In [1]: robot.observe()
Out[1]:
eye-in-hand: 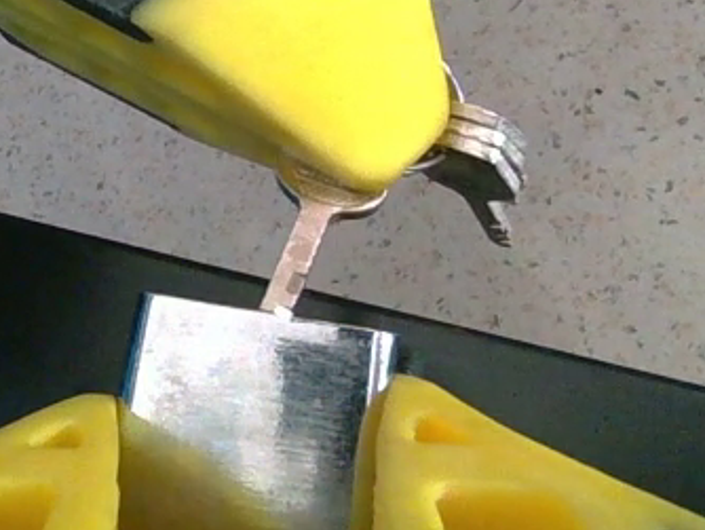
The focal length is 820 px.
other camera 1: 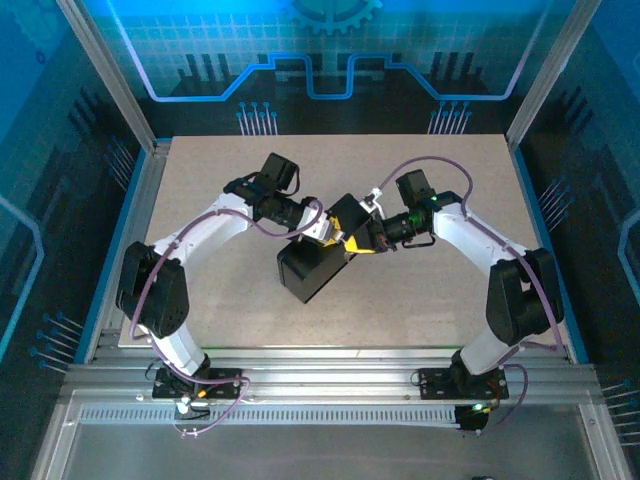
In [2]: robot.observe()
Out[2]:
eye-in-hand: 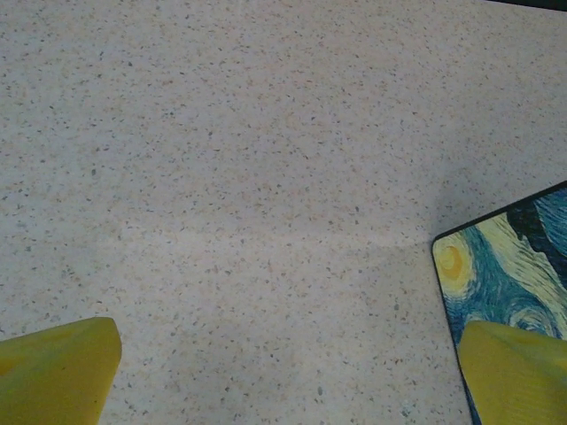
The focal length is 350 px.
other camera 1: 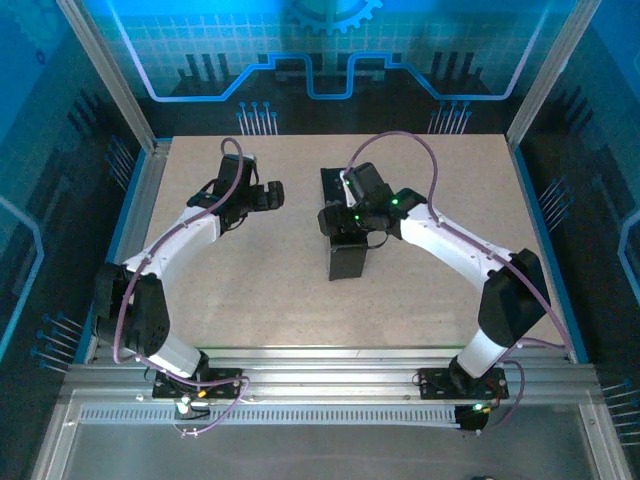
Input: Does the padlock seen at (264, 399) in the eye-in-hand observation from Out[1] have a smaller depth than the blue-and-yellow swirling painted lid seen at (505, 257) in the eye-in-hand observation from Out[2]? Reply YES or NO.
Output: YES
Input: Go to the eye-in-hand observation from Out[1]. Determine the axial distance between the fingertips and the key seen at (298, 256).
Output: ~0.014 metres
